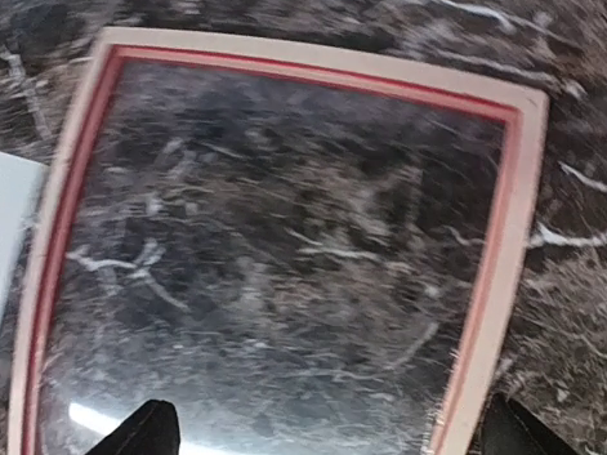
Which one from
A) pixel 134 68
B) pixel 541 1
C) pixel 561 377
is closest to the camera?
pixel 561 377

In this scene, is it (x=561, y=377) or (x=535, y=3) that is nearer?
(x=561, y=377)

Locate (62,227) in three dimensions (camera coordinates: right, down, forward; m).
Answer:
(-0.192, 0.002, 0.316)

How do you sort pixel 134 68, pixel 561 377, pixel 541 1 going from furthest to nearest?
pixel 134 68 > pixel 541 1 > pixel 561 377

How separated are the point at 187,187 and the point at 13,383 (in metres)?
0.230

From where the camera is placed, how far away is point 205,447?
0.916 feet

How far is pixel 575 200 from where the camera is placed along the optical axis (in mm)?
242

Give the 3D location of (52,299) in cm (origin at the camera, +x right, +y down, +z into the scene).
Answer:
(-20.4, 6.0, 31.7)

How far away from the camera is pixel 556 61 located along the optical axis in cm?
25.2

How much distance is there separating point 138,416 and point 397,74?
251 millimetres

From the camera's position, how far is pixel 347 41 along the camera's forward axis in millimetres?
284

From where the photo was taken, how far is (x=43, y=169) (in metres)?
0.333

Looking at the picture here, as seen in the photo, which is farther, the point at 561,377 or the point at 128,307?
the point at 128,307

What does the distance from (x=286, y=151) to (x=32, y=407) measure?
0.304 metres

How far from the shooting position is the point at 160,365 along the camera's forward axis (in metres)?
0.292

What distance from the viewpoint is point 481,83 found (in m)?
0.255

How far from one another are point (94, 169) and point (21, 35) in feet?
0.664

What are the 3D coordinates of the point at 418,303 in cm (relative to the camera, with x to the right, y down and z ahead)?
(6.9, 4.6, 25.9)

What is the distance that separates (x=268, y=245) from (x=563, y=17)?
26.4 cm

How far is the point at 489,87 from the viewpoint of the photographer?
0.254 m

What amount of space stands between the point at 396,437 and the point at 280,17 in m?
0.299

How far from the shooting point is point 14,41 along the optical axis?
0.365m
